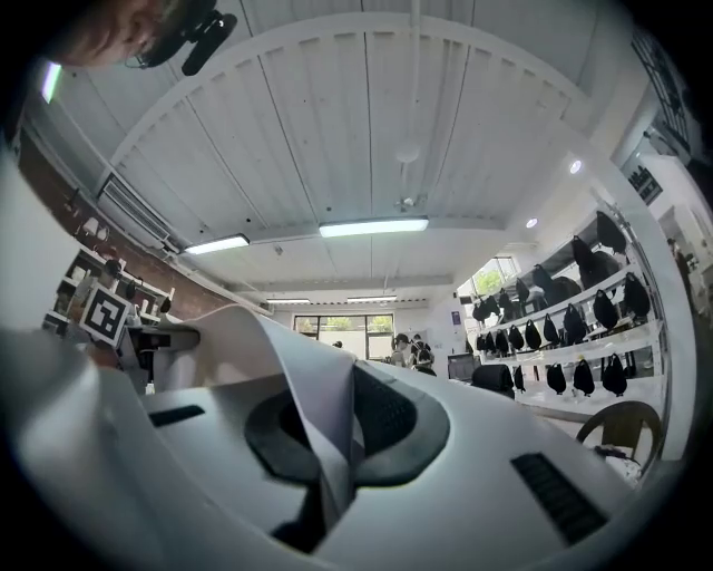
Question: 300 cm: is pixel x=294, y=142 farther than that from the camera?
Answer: No.

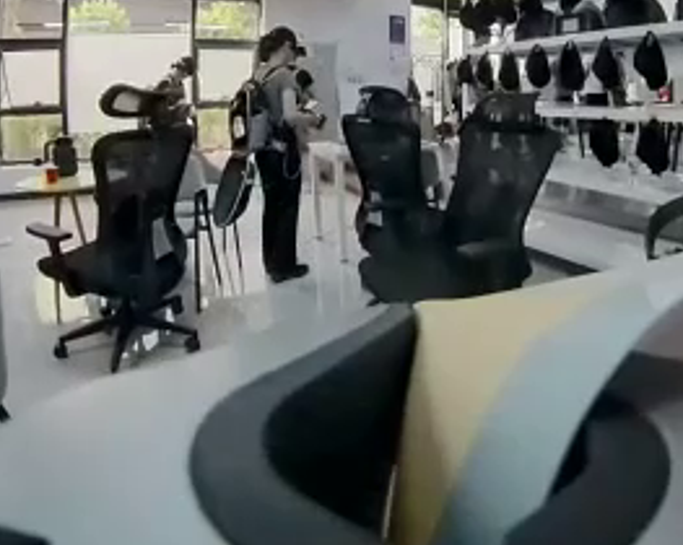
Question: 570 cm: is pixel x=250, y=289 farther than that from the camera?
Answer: No.

